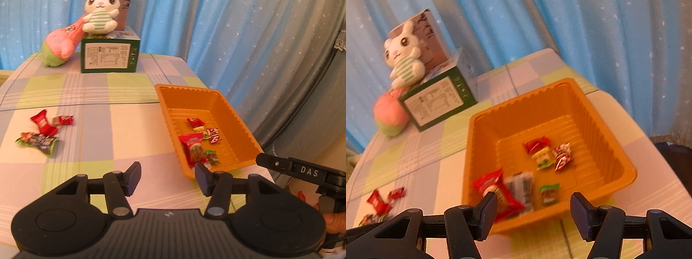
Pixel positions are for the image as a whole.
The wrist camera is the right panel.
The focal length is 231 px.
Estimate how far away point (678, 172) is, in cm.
103.8
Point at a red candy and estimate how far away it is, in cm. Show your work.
Location: (535, 144)
Endpoints: (525, 150), (548, 139)
Apparent span = sqrt((548 - 525)^2 + (150 - 139)^2) = 25 px
Actual span ≈ 4.5 cm
Depth = focal length * actual span / apparent span = 231 * 4.5 / 25 = 41.6 cm
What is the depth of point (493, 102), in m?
0.599
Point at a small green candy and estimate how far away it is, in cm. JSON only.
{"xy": [549, 193], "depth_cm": 31.4}
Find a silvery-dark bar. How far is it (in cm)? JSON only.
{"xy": [522, 187], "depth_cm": 32.5}
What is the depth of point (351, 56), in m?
0.841
